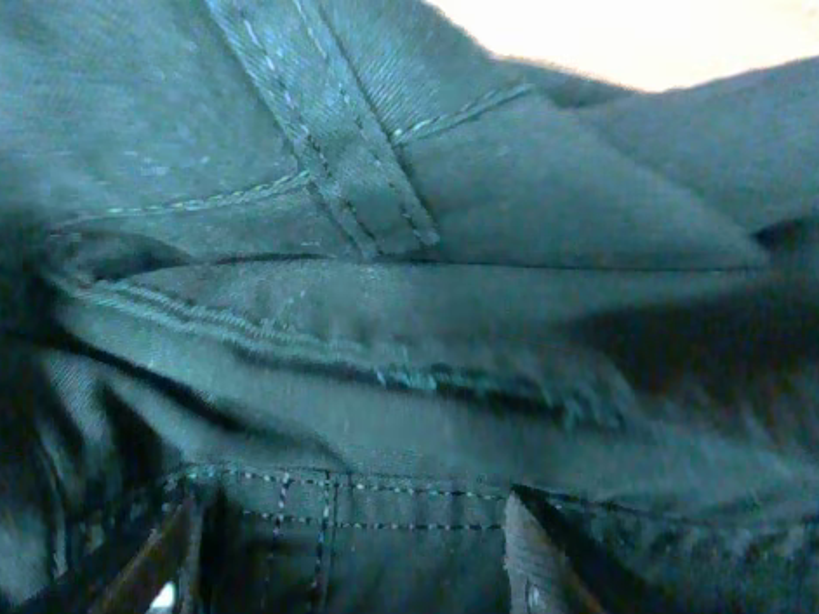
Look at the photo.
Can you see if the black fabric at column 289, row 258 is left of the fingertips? yes
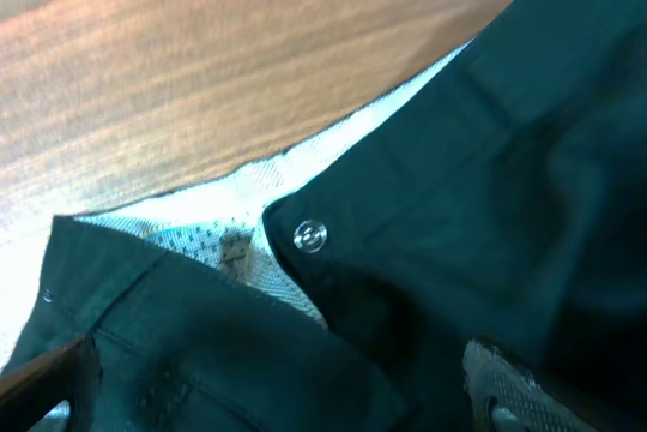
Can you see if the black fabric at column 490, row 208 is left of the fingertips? no
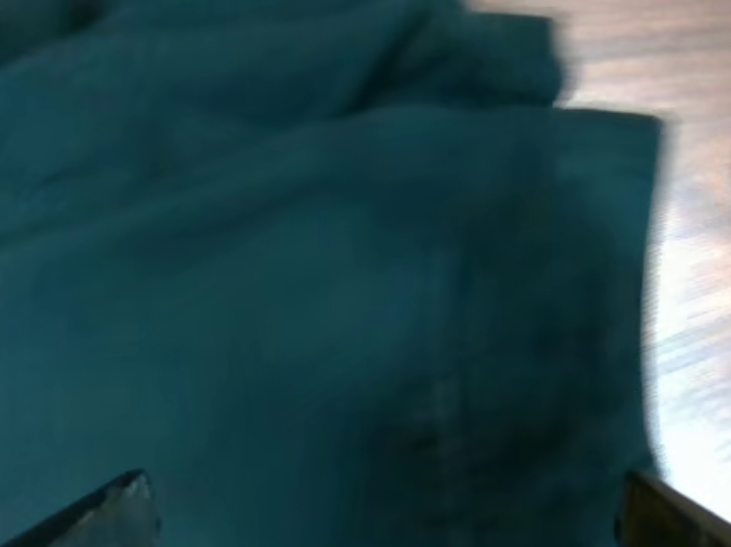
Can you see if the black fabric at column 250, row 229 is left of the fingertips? yes
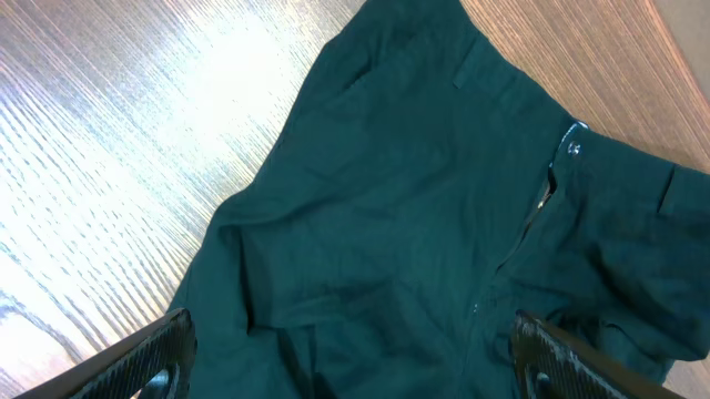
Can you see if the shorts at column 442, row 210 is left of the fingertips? no
